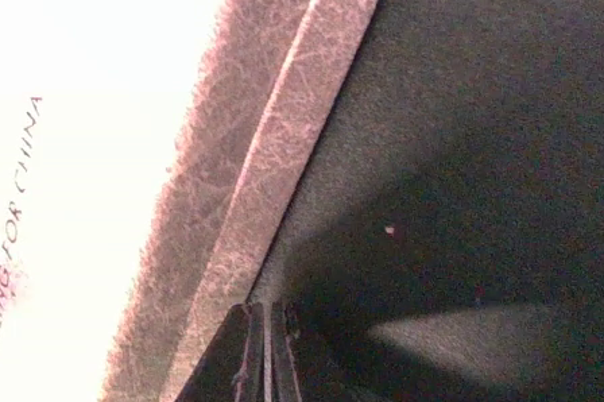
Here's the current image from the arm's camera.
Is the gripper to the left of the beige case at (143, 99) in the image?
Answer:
No
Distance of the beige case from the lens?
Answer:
Around 6.5 centimetres.
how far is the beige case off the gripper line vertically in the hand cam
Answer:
4.9 centimetres up in the tool frame.
